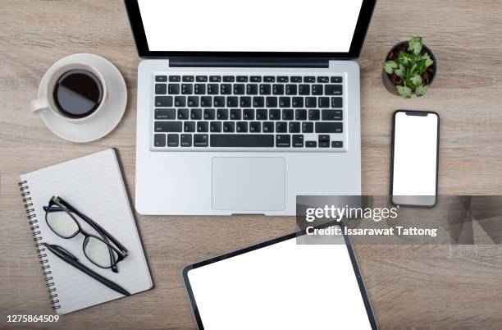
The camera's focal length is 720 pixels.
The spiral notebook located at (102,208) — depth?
approx. 106.2 cm
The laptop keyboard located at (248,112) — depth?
approx. 105.8 cm
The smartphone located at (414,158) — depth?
approx. 106.2 cm
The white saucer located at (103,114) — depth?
approx. 106.2 cm
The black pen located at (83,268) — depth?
approx. 105.1 cm
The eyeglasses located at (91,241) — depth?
approx. 105.8 cm
